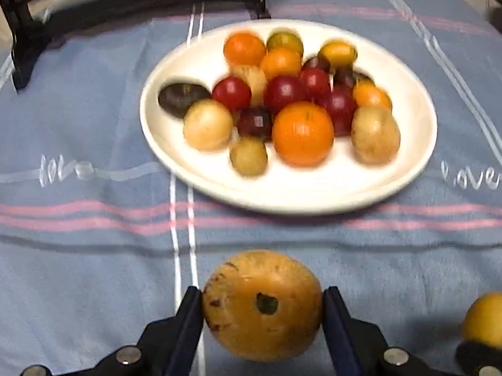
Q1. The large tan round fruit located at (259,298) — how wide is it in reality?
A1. 43 mm

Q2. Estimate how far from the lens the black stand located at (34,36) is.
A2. 344 mm

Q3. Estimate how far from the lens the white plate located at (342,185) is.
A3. 239 mm

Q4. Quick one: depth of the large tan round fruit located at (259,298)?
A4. 112 mm

